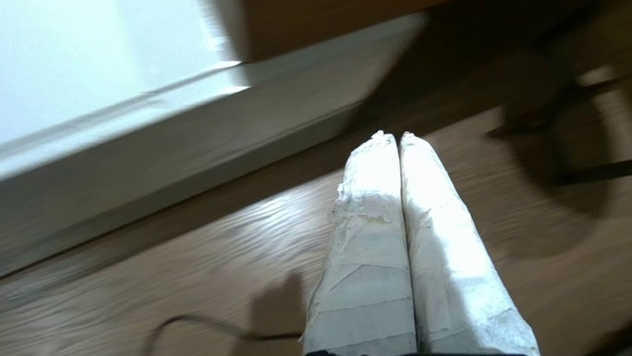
depth from camera for the spot at 590,329
943 mm

Report the depth value at the spot at 566,260.
959 mm

Which is closest to the camera between the spot at 9,36 and the spot at 440,30?
the spot at 9,36

Could you figure out which of the spot at 127,86 and the spot at 579,149 is farther away?
the spot at 579,149

How far is the spot at 609,257 from me, looking through this camera?
970 mm

